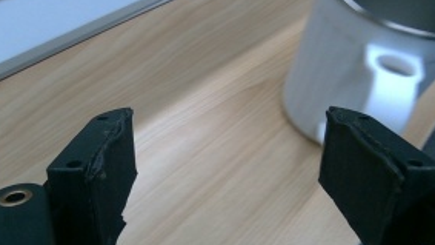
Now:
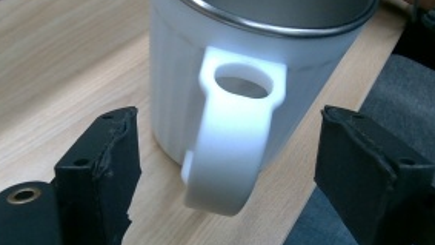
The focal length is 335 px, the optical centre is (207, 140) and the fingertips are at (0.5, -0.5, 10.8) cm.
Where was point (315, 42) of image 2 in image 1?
out of view
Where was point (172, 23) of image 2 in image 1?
[340, 27]
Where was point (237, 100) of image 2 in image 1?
[394, 77]
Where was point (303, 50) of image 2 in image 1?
[434, 48]
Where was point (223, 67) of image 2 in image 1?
[380, 57]
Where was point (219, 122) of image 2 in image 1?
[381, 92]
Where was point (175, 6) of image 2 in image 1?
[344, 14]
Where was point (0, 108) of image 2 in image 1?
[169, 87]
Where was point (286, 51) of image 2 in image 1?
[423, 48]
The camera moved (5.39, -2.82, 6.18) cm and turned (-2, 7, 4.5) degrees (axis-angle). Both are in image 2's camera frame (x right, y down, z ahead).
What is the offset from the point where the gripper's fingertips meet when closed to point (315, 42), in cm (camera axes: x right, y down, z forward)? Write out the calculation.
Match in image 1: out of view, so can't triangulate
Depth ≈ 10.8 cm
Right of the camera = (x - centre x) · depth / focal length = (315 - 207) · 10.8 / 335 = 3.5 cm
Down from the camera = (y - centre y) · depth / focal length = (42 - 140) · 10.8 / 335 = -3.2 cm
From the fingertips = (right, down, depth) - fingertips = (3.5, -3.2, 10.8) - (0.5, -0.5, 10.8) = (3.0, -2.7, 0.0) cm
Would the fingertips close on that exact spot? no
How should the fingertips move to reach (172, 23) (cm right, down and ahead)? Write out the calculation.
Match in image 1: (340, 27)
Lens distortion: small
With the camera's turn undone = (340, 27) rotated by (2, -7, -4.5) degrees = (287, 10)
Parallax in x = 287 - 172 = 115 px
Pixels from centre = 287 - 207 = 80 px
Depth = (focal length · move right - pixels from centre · move ahead) / parallax = (335 · 5.39 - 80 · 6.18) / 115 = (1805.65 - 494.4) / 115 = 1311.25 / 115 = 11.4 cm
Right of the camera = (x - centre x) · depth / focal length = (172 - 207) · 11.4 / 335 = -1.2 cm
Down from the camera = (y - centre y) · depth / focal length = (23 - 140) · 11.4 / 335 = -4.0 cm
From the fingertips = (right, down, depth) - fingertips = (-1.2, -4.0, 11.4) - (0.5, -0.5, 10.8) = (-1.7, -3.5, 0.6) cm
Would the fingertips close on that exact spot? no
